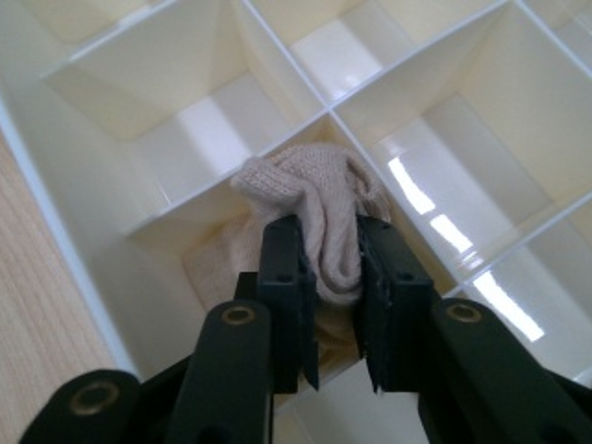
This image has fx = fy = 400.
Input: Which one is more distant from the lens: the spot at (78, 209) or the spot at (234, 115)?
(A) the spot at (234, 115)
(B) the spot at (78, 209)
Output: (A)
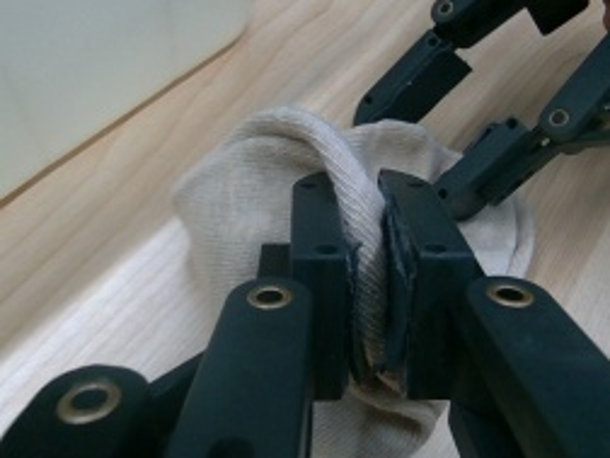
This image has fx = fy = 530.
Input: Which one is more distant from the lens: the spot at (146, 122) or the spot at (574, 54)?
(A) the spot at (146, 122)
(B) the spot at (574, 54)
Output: (B)
